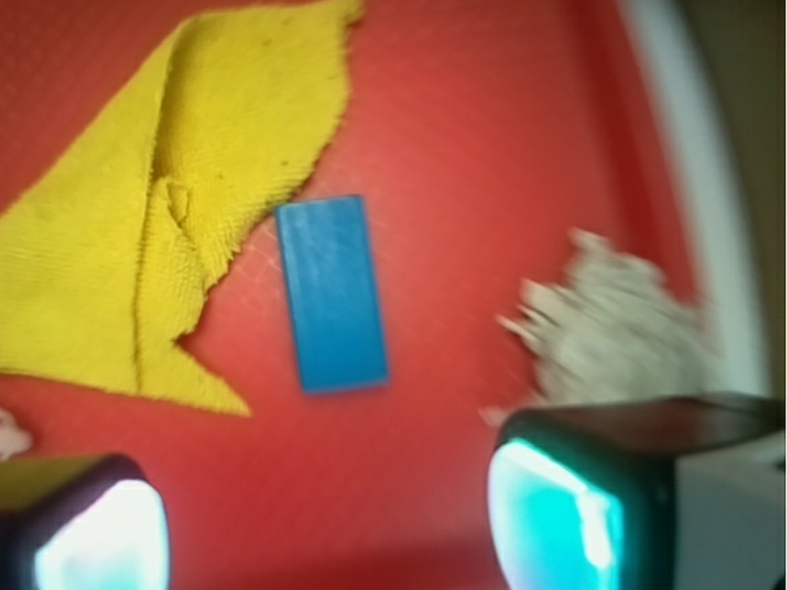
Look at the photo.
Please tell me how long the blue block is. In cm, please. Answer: Probably 6.2 cm.
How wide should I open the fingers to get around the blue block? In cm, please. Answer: My estimate is 2.9 cm.
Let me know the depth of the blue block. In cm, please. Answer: Roughly 14.5 cm.
